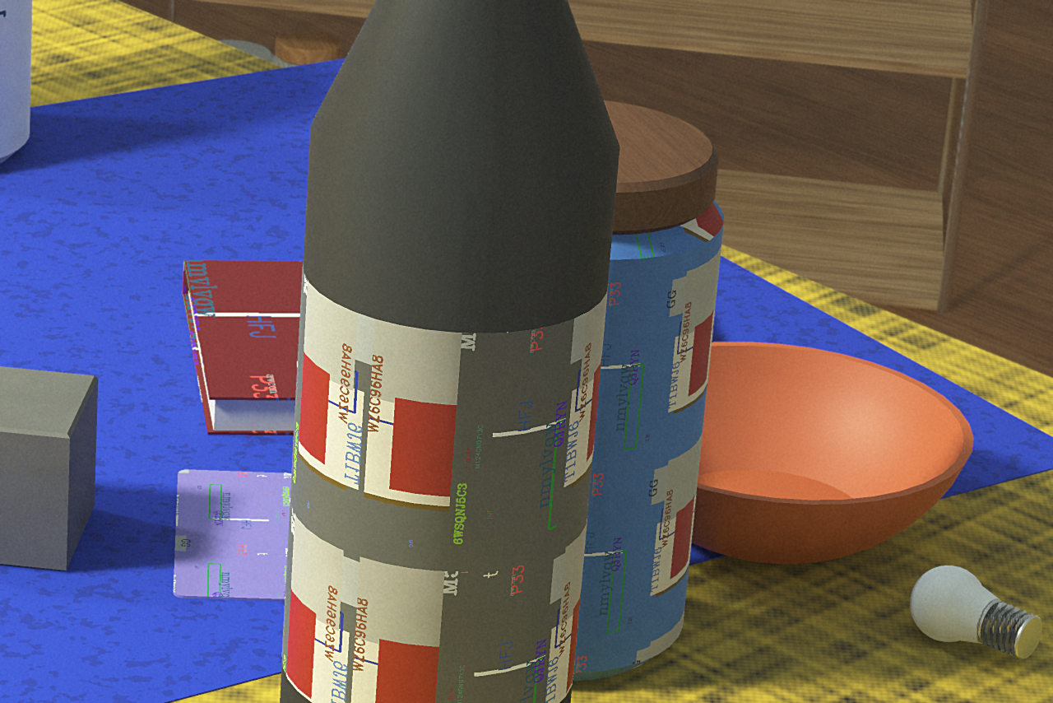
How far is the bowl at [818, 453] from me, looking through this camera, in cm?
Roughly 116.8cm.

Tell me the distance from the viewpoint to the bulb at [971, 613]. (in cm)
Roughly 106.1cm.

please estimate depth for the surface at [425, 295]
(in cm)
87.4cm.

Looking at this photo, would you say the surface at [235, 292] is nearer to the camera than the surface at [335, 360]? Reply YES or NO.
NO

What depth would a depth sensor at the camera report for the surface at [803, 473], in cm?
Around 116.5cm.

